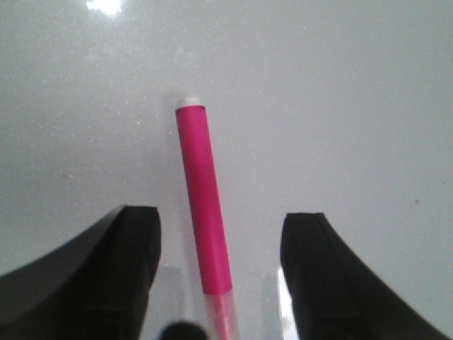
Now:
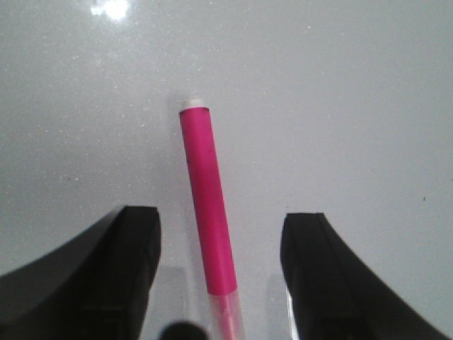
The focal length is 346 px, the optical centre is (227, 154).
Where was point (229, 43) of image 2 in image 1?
[227, 41]
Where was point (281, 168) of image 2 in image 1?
[277, 168]
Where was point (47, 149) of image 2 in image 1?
[40, 146]
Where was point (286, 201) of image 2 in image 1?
[281, 202]
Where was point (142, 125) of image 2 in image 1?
[138, 122]
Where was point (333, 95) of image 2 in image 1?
[330, 95]
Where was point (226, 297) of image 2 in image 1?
[221, 297]
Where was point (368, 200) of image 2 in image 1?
[363, 200]
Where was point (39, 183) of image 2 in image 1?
[32, 179]
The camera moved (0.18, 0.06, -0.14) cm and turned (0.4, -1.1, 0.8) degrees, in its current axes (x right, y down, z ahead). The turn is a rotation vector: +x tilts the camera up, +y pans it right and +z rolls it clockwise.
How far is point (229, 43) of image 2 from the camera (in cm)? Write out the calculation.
Match in image 1: (227, 41)
Lens distortion: small
Corrected for the turn = (227, 41) rotated by (-0.4, 1.1, -0.8) degrees = (232, 44)
Disparity in x = 232 - 229 = 3 px, too small to triangulate
Depth by eye ≈ 19.4 cm
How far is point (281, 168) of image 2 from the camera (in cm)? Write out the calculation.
Match in image 1: (277, 168)
Lens distortion: small
Corrected for the turn = (277, 168) rotated by (-0.4, 1.1, -0.8) degrees = (284, 170)
Disparity in x = 284 - 281 = 3 px, too small to triangulate
Depth by eye ≈ 19.3 cm
